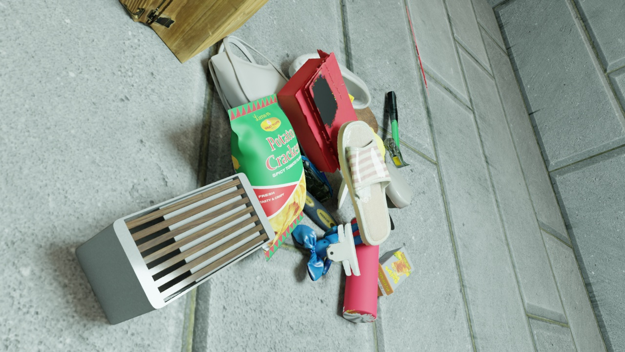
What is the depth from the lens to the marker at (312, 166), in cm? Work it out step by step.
Opposite edges: (299, 147), (329, 185)
Real span across the line of sight ≈ 10.7 cm
Apparent span = √((329 - 299)² + (185 - 147)²) = 48 px
Focal length ≈ 450 px
Distance = focal length × real span / apparent span = 450 × 10.7 / 48 = 100.3 cm
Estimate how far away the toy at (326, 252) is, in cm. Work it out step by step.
Opposite edges: (294, 240), (361, 240)
Real span across the line of sight ≈ 13.6 cm
Apparent span = 361 - 294 = 67 px
Distance = focal length × real span / apparent span = 450 × 13.6 / 67 = 91.3 cm
